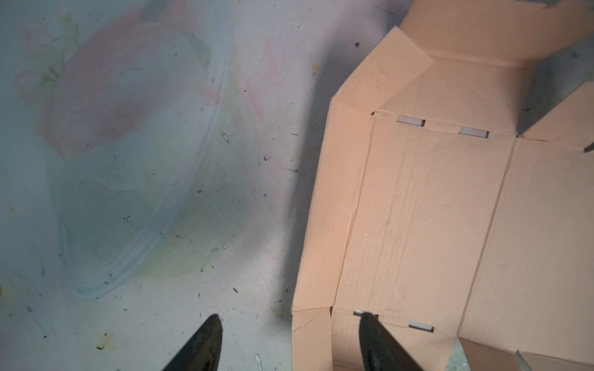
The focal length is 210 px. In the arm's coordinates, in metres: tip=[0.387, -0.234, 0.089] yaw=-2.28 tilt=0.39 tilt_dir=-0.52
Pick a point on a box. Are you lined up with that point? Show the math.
Box: at (450, 232)
Going straight down, the gripper lands at: (294, 259)
Error right in the image ~ 0.120 m
Error up in the image ~ 0.024 m
Image right, in the arm's axes = (cos(yaw), sin(yaw)) = (cos(-2.28), sin(-2.28)) = (-0.651, -0.759)
Image up, in the arm's axes = (-sin(yaw), cos(yaw)) = (0.759, -0.651)
Move = error right * image right + error up * image up = 0.120 * (-0.651, -0.759) + 0.024 * (0.759, -0.651) = (-0.060, -0.107) m
New position = tip + move = (0.387, -0.234) + (-0.060, -0.107) = (0.327, -0.341) m
Length of the move = sqrt((-0.060)**2 + (-0.107)**2) = 0.123 m
Lined up (within 0.02 m)? 0.123 >= 0.02, so no
